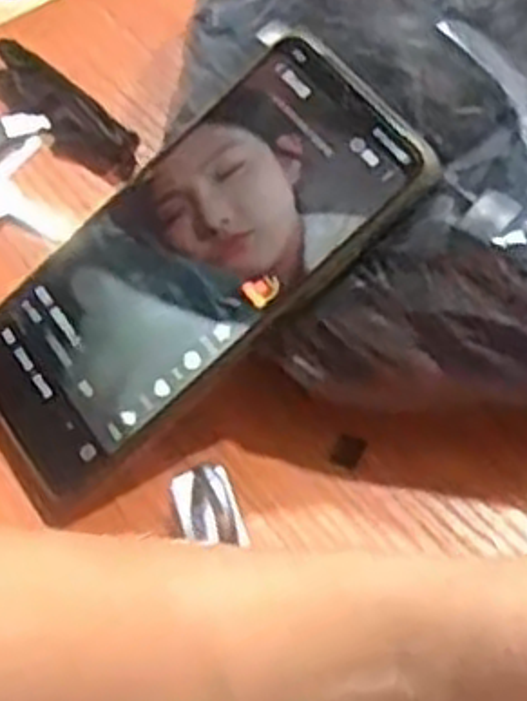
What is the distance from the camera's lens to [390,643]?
0.286 metres

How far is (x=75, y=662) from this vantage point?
29.6 centimetres

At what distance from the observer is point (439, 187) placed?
37.9cm

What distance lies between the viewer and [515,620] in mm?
276

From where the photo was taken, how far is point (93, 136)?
19.00 inches

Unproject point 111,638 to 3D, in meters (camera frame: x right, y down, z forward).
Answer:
(-0.037, 0.070, 0.296)

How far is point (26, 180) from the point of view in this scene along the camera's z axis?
488 mm

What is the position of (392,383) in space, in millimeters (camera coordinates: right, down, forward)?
(43, 10, 402)

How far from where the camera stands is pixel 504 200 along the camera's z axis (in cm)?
37.2

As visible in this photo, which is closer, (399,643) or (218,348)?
(399,643)

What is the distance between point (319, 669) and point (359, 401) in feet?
0.437

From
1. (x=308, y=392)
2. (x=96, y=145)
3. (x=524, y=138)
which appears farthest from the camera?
(x=96, y=145)

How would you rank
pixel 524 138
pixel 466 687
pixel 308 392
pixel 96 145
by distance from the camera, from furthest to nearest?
1. pixel 96 145
2. pixel 308 392
3. pixel 524 138
4. pixel 466 687

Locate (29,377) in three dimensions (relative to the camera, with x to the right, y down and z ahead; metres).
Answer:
(-0.081, 0.009, 0.410)

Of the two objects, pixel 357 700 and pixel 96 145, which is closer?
pixel 357 700

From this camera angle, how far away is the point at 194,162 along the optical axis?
1.340 ft

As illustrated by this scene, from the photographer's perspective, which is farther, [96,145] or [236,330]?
[96,145]

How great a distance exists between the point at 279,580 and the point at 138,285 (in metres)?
0.140

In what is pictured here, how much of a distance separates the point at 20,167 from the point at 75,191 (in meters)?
0.024

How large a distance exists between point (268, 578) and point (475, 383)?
0.132 m

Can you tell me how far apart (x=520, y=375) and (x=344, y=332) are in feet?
0.193

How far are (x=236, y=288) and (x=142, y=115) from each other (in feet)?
0.481

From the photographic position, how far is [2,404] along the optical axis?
409 millimetres
